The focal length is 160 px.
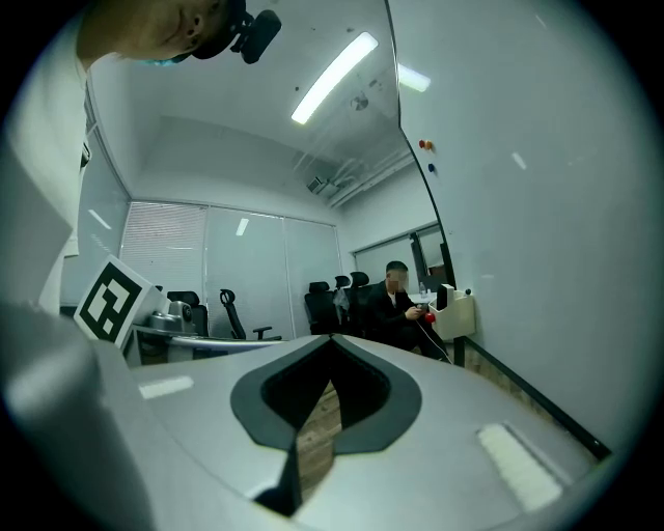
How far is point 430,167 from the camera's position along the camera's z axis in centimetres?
41.0

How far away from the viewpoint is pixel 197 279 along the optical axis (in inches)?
63.68

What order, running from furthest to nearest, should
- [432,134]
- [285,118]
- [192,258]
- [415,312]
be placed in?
[285,118], [192,258], [415,312], [432,134]

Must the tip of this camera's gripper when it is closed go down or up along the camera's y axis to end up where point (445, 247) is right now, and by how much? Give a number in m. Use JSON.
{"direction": "up", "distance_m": 0.102}

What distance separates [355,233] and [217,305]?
8.980 ft

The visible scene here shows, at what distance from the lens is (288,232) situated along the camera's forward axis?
2.587 metres

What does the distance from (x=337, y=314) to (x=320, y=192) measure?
2424 mm

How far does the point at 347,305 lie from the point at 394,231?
1481mm

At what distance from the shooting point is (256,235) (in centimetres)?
222.4

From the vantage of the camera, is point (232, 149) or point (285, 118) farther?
point (232, 149)

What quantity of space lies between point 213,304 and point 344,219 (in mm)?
2944

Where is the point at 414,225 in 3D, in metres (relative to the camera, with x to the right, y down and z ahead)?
(1.315, -0.580, 2.314)

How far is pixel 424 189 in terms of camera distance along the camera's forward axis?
212.6cm

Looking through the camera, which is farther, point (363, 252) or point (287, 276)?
point (363, 252)

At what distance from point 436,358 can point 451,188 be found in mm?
1318

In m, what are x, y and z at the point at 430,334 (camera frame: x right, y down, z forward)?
(0.819, 0.611, 1.123)

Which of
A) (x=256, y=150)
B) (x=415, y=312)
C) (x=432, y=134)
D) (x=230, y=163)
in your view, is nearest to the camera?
(x=432, y=134)

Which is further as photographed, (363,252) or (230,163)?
(363,252)

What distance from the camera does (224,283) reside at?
1824 mm

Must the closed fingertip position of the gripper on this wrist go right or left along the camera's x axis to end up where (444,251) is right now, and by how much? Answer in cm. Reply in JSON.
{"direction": "right", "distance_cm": 39.2}

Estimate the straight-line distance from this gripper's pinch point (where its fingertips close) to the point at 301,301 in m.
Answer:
2.465

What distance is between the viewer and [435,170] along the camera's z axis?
1.297 feet

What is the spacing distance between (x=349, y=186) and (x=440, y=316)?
9.633ft

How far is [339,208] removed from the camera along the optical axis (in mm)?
3446

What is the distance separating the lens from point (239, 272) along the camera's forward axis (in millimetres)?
1970

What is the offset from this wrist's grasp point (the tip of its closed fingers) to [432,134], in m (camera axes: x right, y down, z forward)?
(0.286, -0.410, 0.216)

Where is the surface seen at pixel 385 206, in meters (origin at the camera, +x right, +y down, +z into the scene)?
(0.964, -0.998, 2.685)
